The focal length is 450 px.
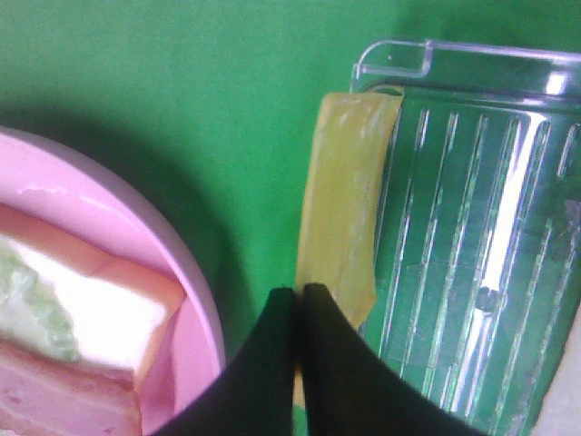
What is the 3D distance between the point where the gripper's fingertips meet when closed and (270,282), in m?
0.093

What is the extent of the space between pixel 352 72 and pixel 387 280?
0.297ft

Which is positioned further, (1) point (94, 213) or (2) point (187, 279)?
(1) point (94, 213)

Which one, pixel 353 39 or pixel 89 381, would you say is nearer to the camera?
pixel 353 39

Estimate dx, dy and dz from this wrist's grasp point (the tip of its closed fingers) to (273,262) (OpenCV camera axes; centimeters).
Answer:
(-0.8, -0.3, 8.9)

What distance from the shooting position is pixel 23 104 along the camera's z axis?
0.687 feet

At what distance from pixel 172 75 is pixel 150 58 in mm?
12

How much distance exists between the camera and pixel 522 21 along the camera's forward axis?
0.552 ft

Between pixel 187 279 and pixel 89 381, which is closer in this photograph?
pixel 187 279

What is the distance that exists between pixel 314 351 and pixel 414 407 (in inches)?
1.02

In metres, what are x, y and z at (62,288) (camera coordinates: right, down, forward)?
(-0.101, 0.038, 0.202)

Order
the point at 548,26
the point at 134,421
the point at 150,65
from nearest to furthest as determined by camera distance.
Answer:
1. the point at 548,26
2. the point at 150,65
3. the point at 134,421

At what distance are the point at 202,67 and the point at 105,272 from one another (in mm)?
99

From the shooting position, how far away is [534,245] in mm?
187

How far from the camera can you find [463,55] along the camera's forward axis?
173mm

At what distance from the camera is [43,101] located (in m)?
0.208

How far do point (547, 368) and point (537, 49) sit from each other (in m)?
0.132

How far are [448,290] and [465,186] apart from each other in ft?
0.151

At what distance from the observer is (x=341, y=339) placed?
0.089 m

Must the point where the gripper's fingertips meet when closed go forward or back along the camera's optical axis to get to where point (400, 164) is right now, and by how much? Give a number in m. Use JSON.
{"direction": "forward", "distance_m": 0.068}

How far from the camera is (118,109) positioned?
20.3 centimetres

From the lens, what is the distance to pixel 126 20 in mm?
191

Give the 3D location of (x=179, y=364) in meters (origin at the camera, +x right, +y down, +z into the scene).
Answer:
(-0.055, 0.080, 0.225)

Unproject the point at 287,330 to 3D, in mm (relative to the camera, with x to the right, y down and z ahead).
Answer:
(-1, 26, 94)

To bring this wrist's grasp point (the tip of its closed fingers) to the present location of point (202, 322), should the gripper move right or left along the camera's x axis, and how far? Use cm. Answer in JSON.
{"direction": "left", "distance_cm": 3.6}

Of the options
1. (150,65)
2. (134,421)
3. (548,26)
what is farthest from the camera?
(134,421)

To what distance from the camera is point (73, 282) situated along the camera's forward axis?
201 mm
